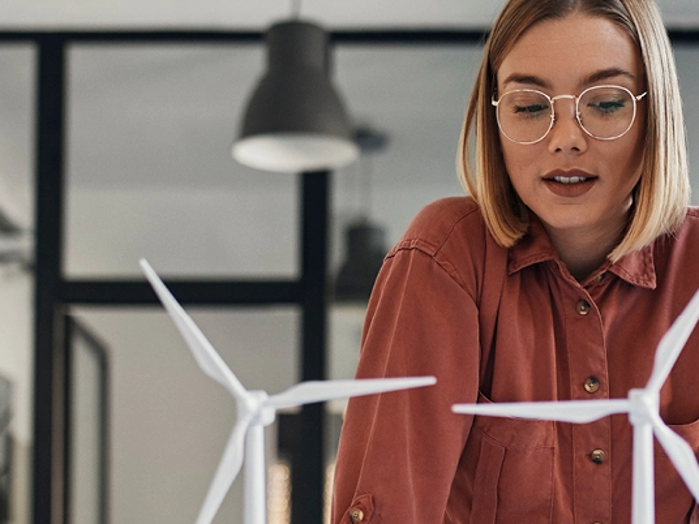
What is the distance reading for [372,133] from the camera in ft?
18.9

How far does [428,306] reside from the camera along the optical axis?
4.20ft

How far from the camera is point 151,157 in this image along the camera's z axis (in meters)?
5.80

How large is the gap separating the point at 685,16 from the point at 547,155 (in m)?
4.73

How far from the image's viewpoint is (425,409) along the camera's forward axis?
48.7 inches

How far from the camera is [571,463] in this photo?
4.28ft

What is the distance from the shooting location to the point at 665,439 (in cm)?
106

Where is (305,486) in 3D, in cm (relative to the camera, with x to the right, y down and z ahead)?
(-17, 89, 560)

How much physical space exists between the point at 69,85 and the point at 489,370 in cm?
480

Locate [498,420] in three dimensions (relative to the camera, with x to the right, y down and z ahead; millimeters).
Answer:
(135, 144, 1291)

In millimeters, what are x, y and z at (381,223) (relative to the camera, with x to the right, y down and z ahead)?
(128, -155, 5726)

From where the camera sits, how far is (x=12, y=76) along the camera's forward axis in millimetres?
5872

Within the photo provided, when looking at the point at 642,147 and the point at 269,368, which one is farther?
the point at 269,368

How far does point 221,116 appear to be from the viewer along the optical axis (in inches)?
229

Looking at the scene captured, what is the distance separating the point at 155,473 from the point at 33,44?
72.4 inches

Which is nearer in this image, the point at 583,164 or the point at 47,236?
the point at 583,164

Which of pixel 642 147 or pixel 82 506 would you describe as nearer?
pixel 642 147

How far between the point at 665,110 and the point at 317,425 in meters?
4.41

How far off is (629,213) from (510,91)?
0.16m

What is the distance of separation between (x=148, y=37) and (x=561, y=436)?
476cm

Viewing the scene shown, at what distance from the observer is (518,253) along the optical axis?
133 centimetres
